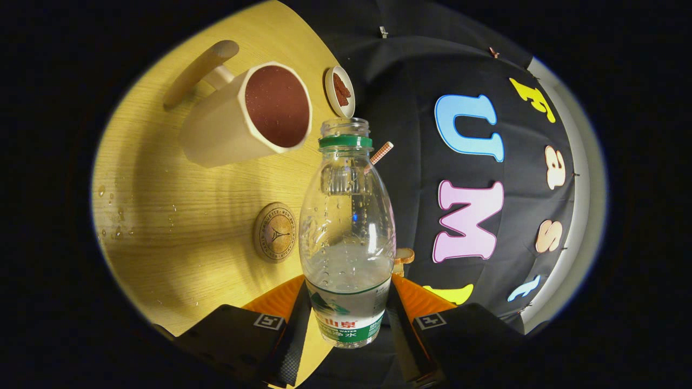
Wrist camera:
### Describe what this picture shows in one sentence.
A fisheye view shows a gripper with orange and black jaws holding a clear plastic bottle, with a cream mug and a round wooden coaster on a wooden surface to the left and colourful letters on black fabric to the right.

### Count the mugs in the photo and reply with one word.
One

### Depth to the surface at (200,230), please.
0.143 meters

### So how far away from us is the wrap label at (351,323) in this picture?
0.098 meters

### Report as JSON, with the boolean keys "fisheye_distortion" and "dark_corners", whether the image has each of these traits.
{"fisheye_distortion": true, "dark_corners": true}

